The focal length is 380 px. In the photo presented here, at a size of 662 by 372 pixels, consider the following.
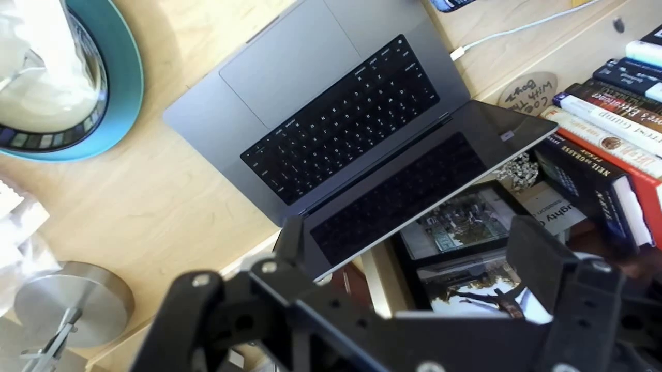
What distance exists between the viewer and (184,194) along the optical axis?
1.890 feet

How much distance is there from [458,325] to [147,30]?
502 mm

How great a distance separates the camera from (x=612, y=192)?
1.376 ft

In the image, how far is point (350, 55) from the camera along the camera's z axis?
1.613 ft

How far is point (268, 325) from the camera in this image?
0.383ft

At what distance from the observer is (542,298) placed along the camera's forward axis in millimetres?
134

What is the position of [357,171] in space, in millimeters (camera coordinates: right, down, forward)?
(35, -24, 579)

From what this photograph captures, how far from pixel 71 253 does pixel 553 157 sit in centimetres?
73.6

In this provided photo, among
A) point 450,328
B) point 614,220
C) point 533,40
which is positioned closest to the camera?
point 450,328

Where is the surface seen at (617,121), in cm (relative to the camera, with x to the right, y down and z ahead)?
(33.4, -7.8, 44.9)

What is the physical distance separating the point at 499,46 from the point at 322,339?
0.54 meters

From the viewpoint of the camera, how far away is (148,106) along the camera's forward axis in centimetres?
50.5

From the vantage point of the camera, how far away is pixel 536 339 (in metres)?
0.09

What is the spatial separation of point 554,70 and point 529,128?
255 mm

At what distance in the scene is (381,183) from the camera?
516 millimetres

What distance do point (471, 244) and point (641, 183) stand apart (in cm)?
19.3

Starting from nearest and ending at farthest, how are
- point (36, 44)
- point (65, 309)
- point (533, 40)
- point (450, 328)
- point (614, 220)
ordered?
point (450, 328)
point (36, 44)
point (614, 220)
point (533, 40)
point (65, 309)

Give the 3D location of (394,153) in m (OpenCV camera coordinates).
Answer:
(0.090, -0.050, 0.566)

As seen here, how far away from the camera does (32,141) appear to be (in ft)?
1.49

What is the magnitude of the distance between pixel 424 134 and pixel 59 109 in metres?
0.48

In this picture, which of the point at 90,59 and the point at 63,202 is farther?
the point at 63,202

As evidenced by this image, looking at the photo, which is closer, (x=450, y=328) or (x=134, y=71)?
(x=450, y=328)
